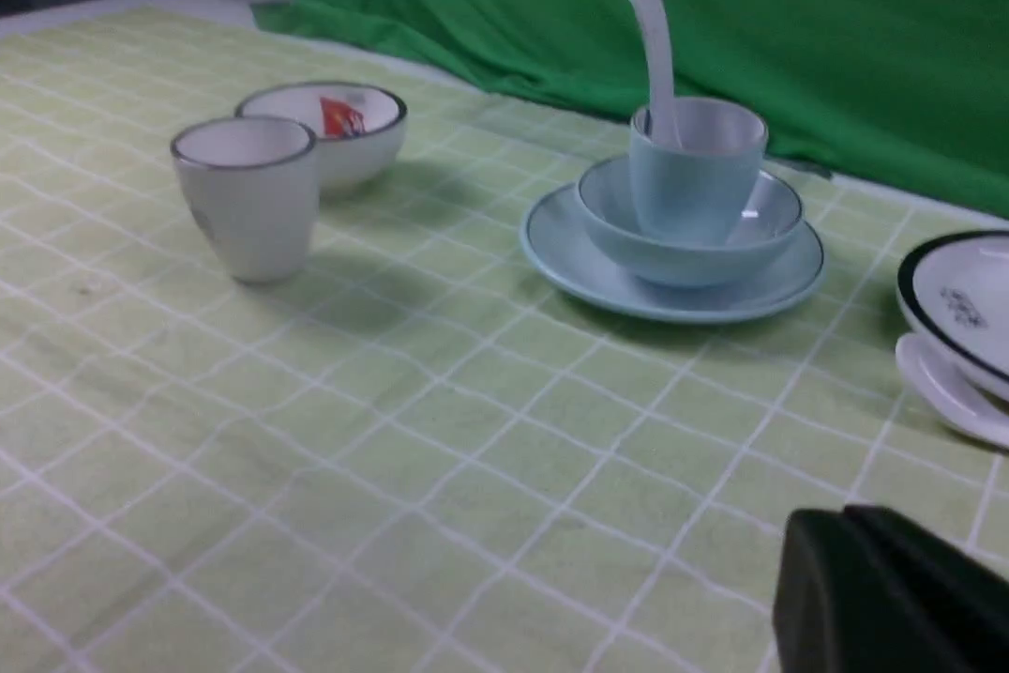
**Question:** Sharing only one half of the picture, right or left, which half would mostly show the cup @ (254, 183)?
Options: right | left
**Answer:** left

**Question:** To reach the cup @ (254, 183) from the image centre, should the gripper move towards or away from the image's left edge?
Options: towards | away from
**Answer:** towards

